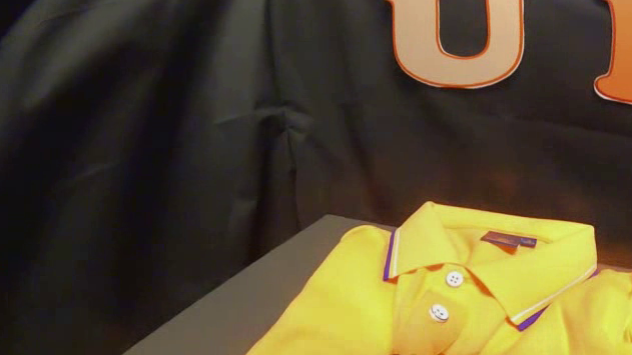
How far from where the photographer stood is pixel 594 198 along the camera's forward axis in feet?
1.523

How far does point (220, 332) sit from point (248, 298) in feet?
0.182

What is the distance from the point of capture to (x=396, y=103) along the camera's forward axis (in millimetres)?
703

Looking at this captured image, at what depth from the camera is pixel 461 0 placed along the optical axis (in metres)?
0.532

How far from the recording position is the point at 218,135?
0.741 m

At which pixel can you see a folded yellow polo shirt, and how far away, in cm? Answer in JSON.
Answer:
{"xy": [470, 329], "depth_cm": 16.3}

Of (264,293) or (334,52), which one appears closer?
(264,293)

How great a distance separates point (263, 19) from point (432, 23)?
1.426 ft

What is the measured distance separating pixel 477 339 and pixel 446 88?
1.965 feet

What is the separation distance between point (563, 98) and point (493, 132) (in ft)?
0.559

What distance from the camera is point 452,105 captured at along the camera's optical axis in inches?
24.46

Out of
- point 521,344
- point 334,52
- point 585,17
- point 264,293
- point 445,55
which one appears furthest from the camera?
point 334,52

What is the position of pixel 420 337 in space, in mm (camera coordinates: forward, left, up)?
(165, -58, -111)

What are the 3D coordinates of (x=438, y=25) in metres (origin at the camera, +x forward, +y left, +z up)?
(0.583, -0.223, 0.384)

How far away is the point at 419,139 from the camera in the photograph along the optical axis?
2.269ft

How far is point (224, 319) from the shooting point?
27.0 cm

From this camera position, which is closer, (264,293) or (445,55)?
(264,293)

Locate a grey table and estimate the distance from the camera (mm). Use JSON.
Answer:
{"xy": [209, 349], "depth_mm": 230}

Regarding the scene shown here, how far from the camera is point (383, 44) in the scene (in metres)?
0.677
